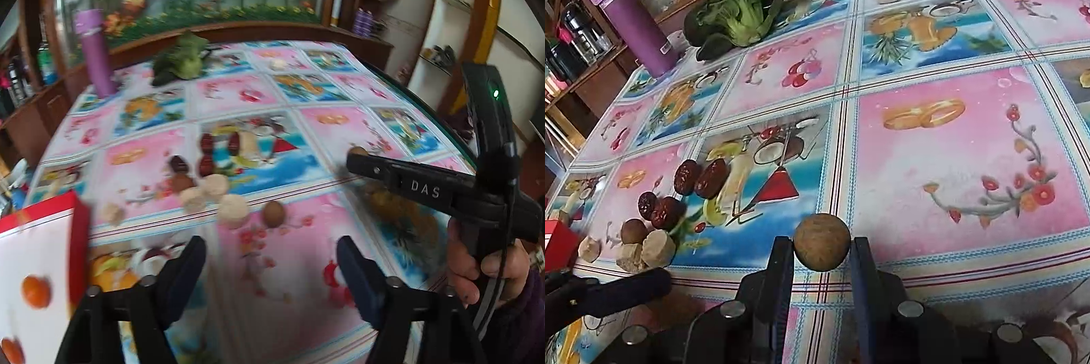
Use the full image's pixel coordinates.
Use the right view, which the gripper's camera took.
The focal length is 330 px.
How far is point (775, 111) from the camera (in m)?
0.271
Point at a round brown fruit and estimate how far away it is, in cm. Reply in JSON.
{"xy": [822, 243], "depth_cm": 11.4}
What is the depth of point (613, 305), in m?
0.143
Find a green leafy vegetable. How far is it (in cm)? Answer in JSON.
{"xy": [734, 13], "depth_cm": 37.0}
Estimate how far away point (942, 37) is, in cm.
25.3
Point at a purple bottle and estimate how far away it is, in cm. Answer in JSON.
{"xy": [632, 24], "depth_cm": 44.5}
